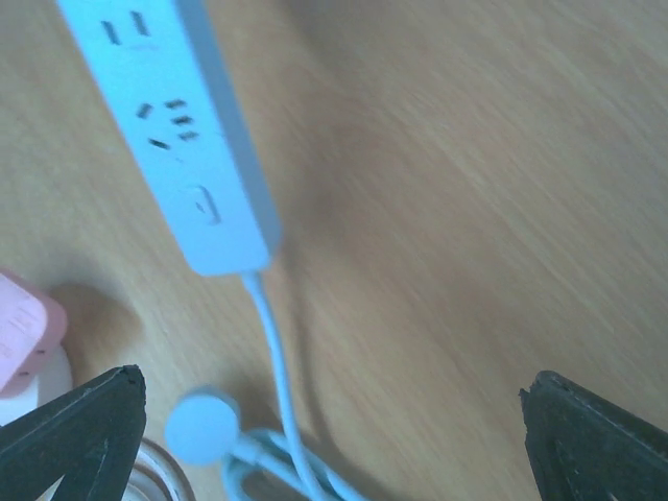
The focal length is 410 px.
the spot at <639, 134> depth (from camera) = 10.7 in
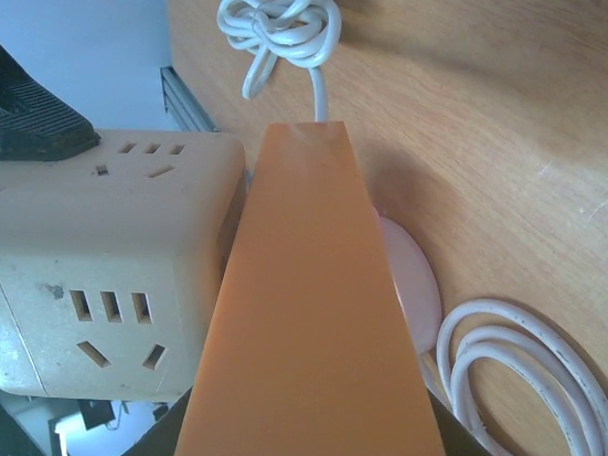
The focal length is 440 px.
the spot at <356, 133> depth (from camera) = 11.6 in
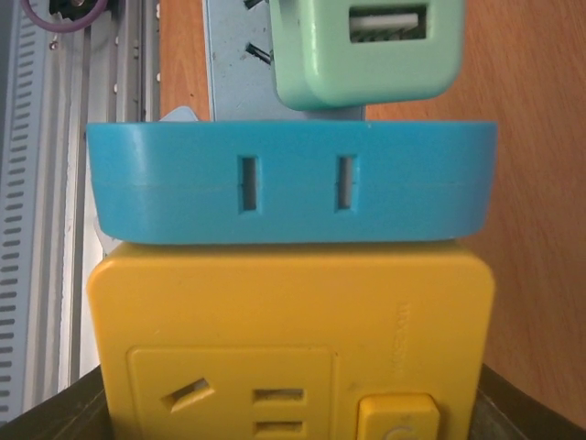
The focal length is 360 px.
the spot at <389, 126> depth (from camera) = 1.8 in
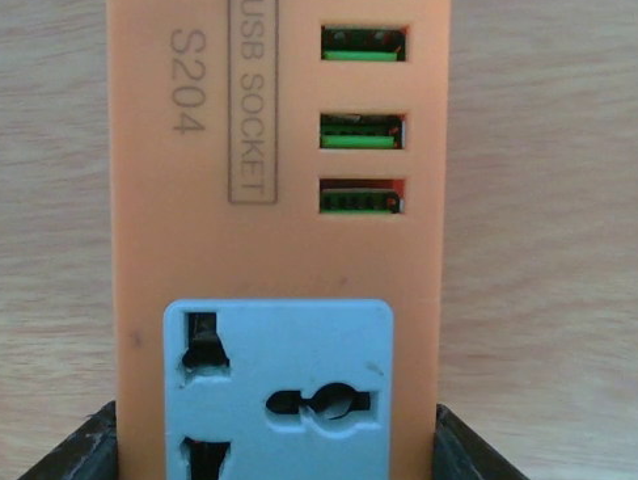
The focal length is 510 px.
the spot at <108, 316> depth (from camera) = 5.5 in
